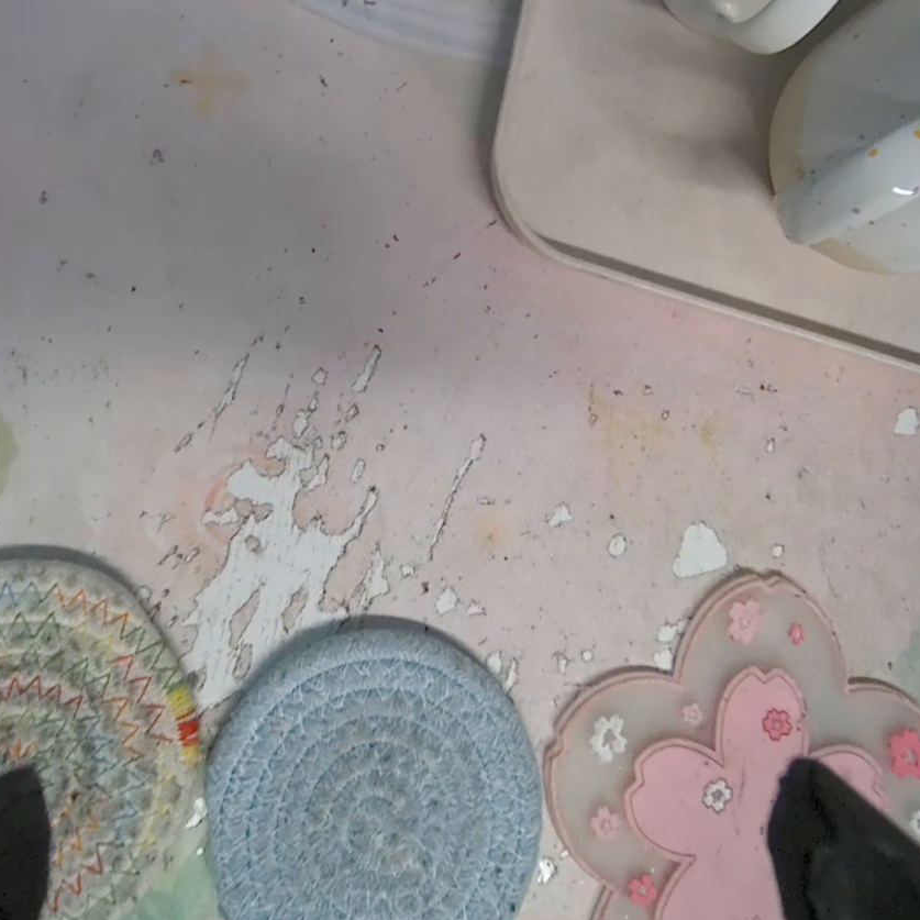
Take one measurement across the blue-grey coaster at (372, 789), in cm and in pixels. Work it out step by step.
True size: about 10.7 cm
Edge pixels: (206, 791), (541, 791)
Size in the image = 541 - 206 = 335 px
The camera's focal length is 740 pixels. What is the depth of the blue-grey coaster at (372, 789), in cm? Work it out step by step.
Distance from the camera = focal length * true size / size in the image = 740 * 10.7 / 335 = 23.6 cm
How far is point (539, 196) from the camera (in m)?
0.27
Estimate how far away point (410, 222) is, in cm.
26.0
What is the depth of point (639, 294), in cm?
27.3
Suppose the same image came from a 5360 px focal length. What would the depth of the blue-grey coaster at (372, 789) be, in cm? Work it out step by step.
Distance from the camera = focal length * true size / size in the image = 5360 * 10.7 / 335 = 171.2 cm
